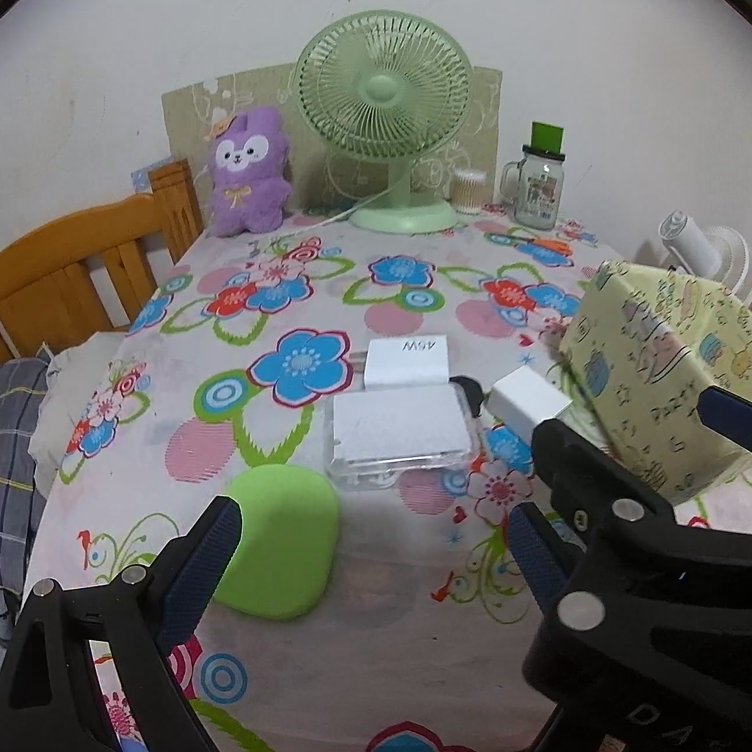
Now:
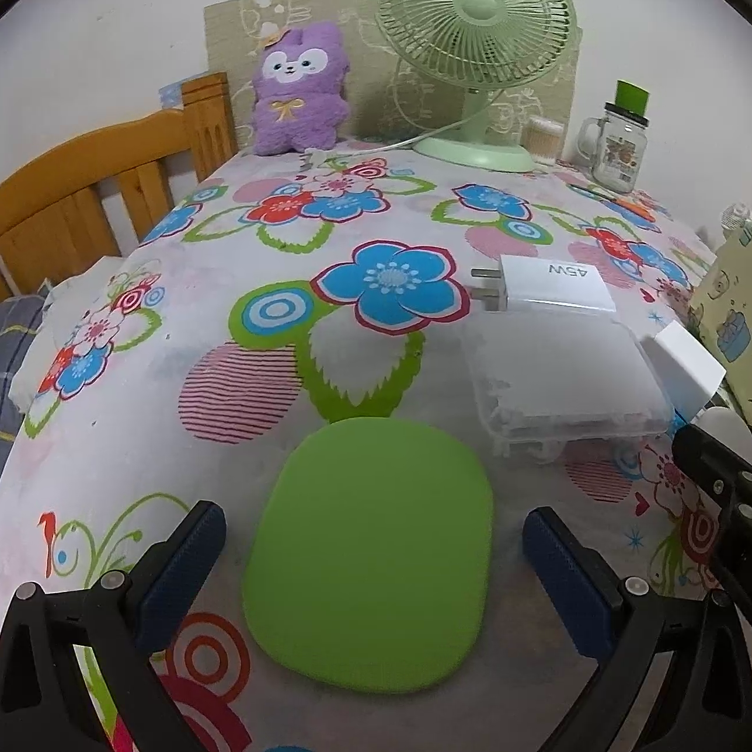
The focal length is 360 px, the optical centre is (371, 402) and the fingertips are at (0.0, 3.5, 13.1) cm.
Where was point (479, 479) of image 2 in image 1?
[329, 501]
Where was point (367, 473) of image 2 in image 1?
[266, 496]
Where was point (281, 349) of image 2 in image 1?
[225, 422]
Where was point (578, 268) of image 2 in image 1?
[429, 341]
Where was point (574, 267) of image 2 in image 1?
[425, 341]
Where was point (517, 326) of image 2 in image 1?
[361, 399]
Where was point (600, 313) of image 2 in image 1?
[434, 379]
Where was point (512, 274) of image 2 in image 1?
[372, 357]
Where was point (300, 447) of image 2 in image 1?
[233, 484]
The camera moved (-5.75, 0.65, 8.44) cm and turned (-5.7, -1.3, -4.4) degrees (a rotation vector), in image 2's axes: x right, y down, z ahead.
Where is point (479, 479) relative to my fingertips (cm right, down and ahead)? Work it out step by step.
Same point in image 1: (329, 501)
Lens distortion: small
With the camera's turn undone = (329, 501) rotated by (5.7, 1.3, 4.4) degrees = (332, 460)
Parallax in x = 332 - 479 = -147 px
Pixels from centre = 332 - 371 = -39 px
Depth = (focal length * move right - pixels from centre * move ahead) / parallax = (360 * (-5.75) - (-39) * 8.44) / (-147) = (-2070 - (-329.16)) / (-147) = -1740.84 / (-147) = 11.8 cm
Right of the camera: about 3.7 cm
Down from the camera: about 2.6 cm
Offset = (right, down, depth) - fingertips = (3.7, 2.6, 11.8) - (0.0, 3.5, 13.1) = (3.7, -0.9, -1.3) cm
Between the fingers? maybe
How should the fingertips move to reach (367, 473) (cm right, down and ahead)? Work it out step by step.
Same point in image 1: (266, 496)
Lens distortion: too large to triangulate
Estimated depth: about 11.4 cm
Right of the camera = (x - centre x) * depth / focal length = (367 - 371) * 11.4 / 360 = -0.1 cm
Down from the camera = (y - centre y) * depth / focal length = (473 - 402) * 11.4 / 360 = 2.2 cm
Offset = (right, down, depth) - fingertips = (-0.1, 2.2, 11.4) - (0.0, 3.5, 13.1) = (-0.1, -1.3, -1.7) cm
Between the fingers? maybe
